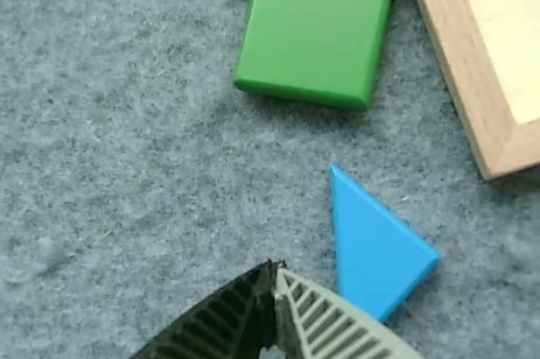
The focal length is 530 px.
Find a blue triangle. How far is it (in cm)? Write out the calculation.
Location: (379, 250)
Endpoints: (337, 269), (388, 209)
Size in pixels = √((388 - 337)² + (269 - 209)²) = 79 px
True size ≈ 1.9 cm
Depth = focal length · true size / size in pixels = 530 · 1.9 / 79 = 12.7 cm
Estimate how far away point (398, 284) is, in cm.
12.4
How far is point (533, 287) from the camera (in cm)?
12.8
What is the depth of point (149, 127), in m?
0.148
